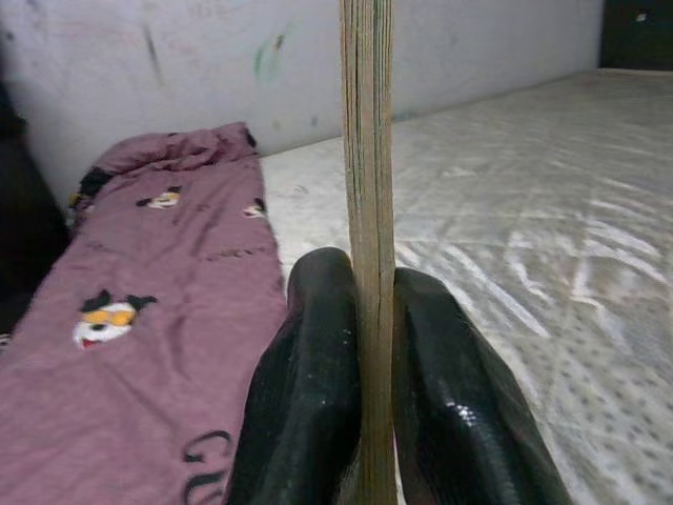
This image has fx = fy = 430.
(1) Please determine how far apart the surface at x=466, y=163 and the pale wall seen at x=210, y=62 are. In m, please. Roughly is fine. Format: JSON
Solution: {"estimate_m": 0.74}
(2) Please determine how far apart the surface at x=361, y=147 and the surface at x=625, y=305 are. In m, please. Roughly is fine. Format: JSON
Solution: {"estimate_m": 0.48}
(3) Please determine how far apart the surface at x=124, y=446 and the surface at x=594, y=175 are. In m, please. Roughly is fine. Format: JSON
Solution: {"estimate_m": 0.80}
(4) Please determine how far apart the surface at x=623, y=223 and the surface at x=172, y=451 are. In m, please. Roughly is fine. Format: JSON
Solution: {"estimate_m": 0.62}
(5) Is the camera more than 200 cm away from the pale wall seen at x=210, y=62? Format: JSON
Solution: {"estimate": false}
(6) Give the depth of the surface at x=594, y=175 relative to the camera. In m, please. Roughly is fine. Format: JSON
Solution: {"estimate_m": 0.74}
